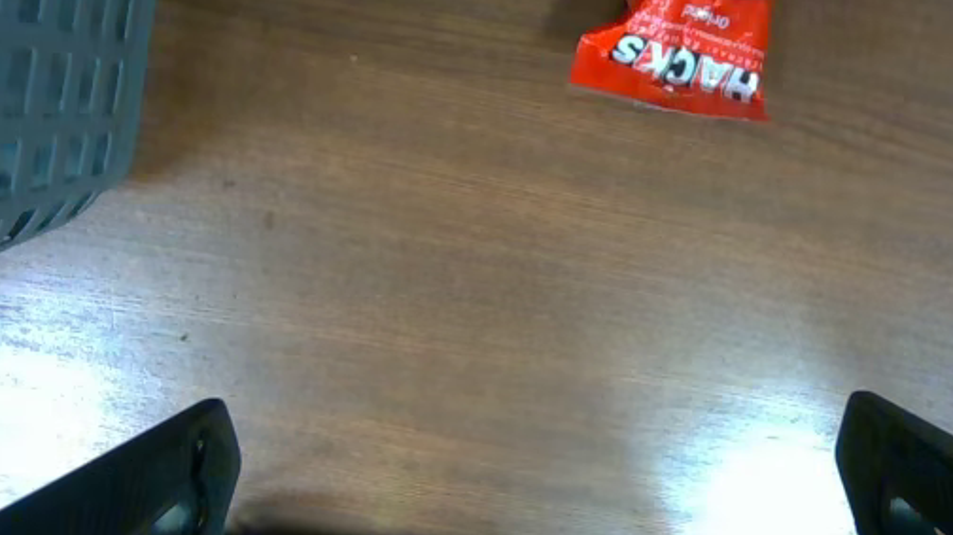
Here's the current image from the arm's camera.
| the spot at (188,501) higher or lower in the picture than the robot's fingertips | lower |
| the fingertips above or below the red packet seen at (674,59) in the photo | below |
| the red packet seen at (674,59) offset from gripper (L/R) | 7.3 centimeters to the right |
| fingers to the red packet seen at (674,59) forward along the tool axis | 27.5 centimeters |
